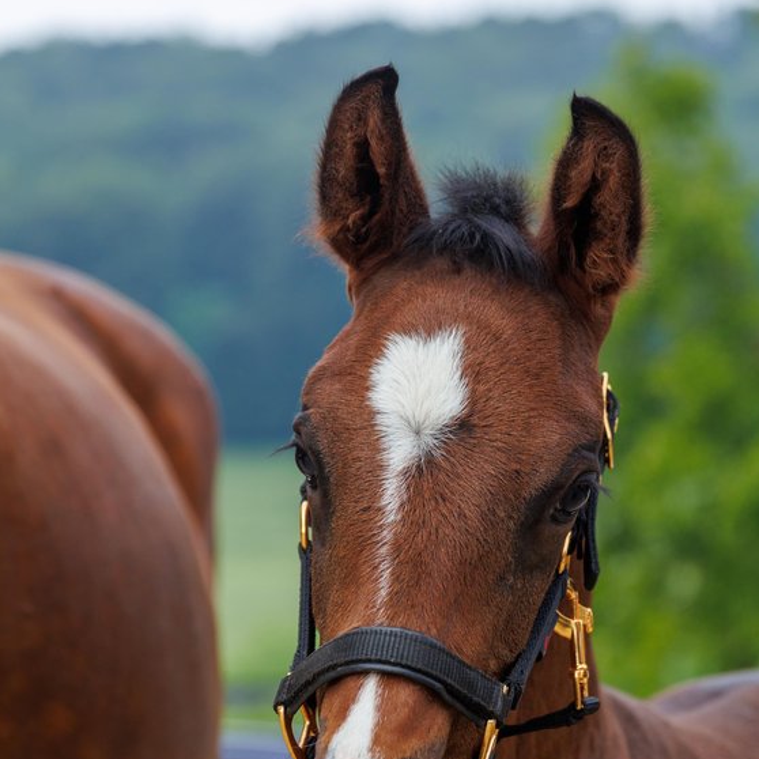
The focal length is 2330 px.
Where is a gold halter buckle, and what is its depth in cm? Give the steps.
Position in the image: (577, 639)
Edges: (571, 584), (582, 703)
Size in the image = sqrt((582 - 571)^2 + (703 - 584)^2) = 120 px
Real size ≈ 6.6 cm
Distance = focal length * real size / size in the image = 2330 * 6.6 / 120 = 128.2 cm
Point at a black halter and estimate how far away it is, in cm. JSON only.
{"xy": [450, 672], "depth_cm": 116.8}
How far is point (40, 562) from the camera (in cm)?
159.8
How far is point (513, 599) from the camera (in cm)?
122.0
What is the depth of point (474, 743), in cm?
121.2
